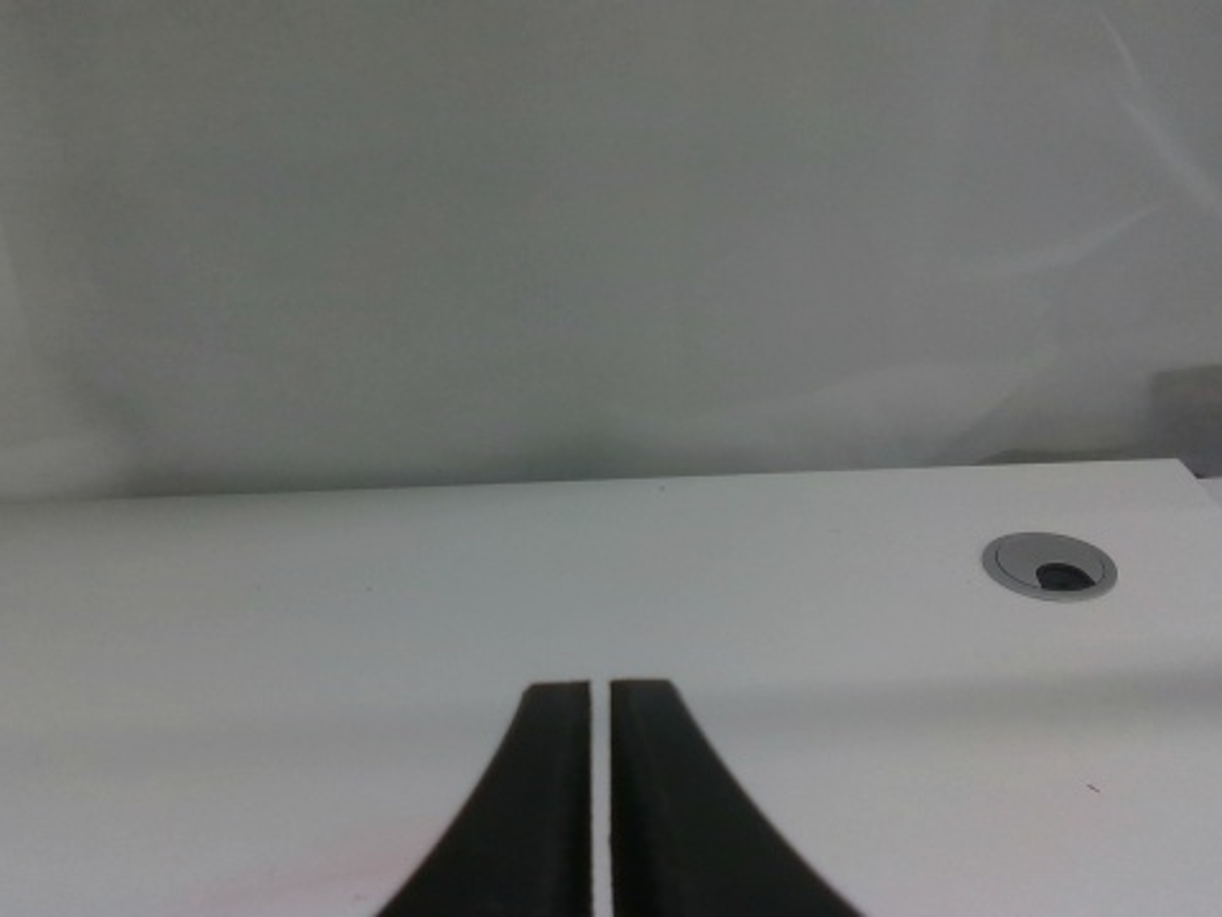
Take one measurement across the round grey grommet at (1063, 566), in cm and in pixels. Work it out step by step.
Actual size ≈ 5.6 cm
Endpoints: (983, 566), (1113, 566)
Apparent size = 1113 − 983 = 130 px
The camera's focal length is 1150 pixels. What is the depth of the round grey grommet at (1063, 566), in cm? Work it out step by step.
Depth = focal length × actual size ÷ apparent size = 1150 × 5.6 ÷ 130 = 49.5 cm
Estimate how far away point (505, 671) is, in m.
0.464
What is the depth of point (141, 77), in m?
0.522
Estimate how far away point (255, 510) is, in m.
0.600
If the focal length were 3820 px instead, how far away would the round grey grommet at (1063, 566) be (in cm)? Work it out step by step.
Depth = focal length × actual size ÷ apparent size = 3820 × 5.6 ÷ 130 = 164.6 cm
